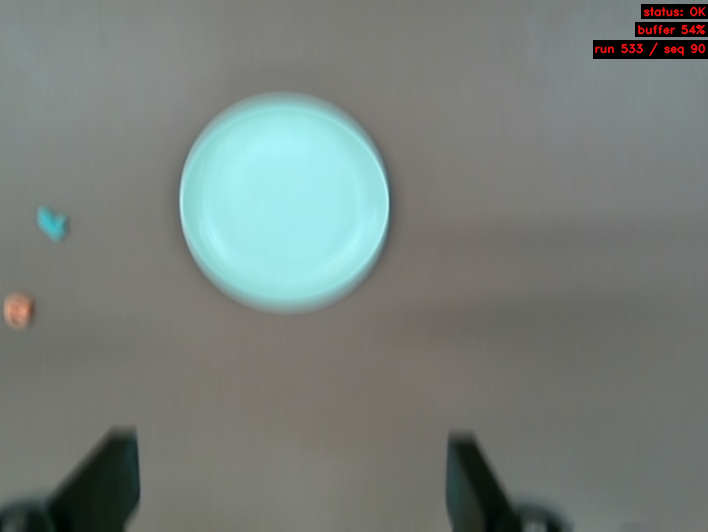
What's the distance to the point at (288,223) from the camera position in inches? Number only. 20.5
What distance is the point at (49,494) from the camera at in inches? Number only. 23.3
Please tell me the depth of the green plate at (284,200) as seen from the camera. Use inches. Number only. 20.2
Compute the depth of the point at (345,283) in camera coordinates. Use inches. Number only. 20.4
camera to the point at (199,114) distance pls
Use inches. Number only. 19.4
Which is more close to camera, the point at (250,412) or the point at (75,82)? point at (75,82)
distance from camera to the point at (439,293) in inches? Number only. 21.7
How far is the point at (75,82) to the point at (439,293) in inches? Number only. 16.2
